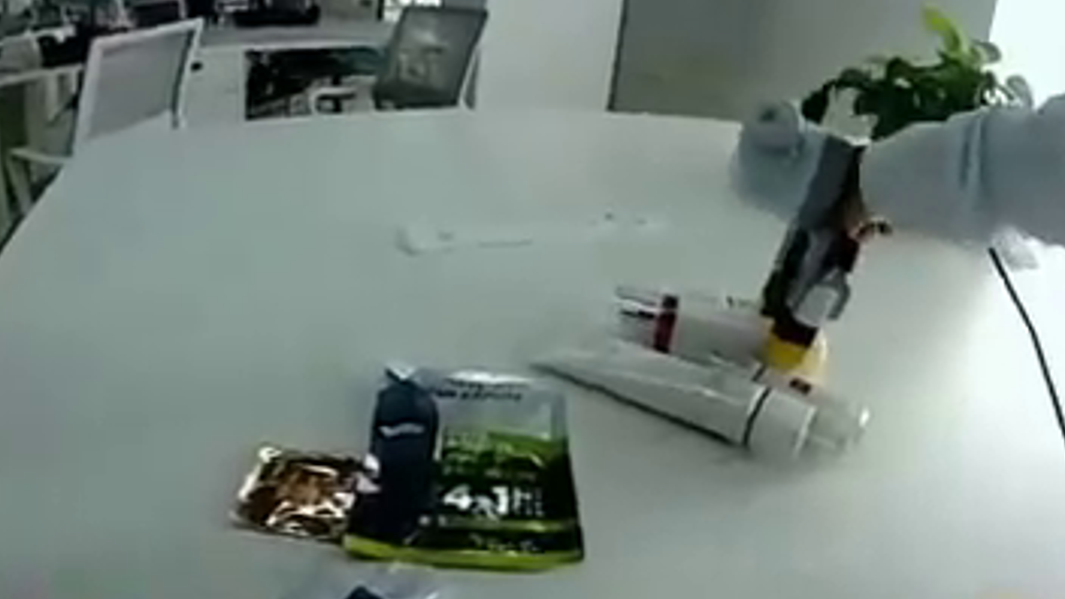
Looking through the camera, the green packet is about 33.3 centimetres away.
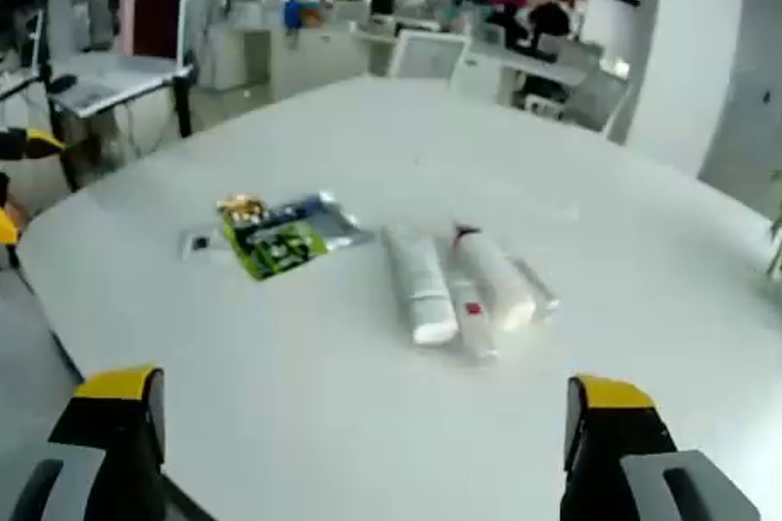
Looking through the camera, the small white bottle at (414, 260) is about 37.7 centimetres away.
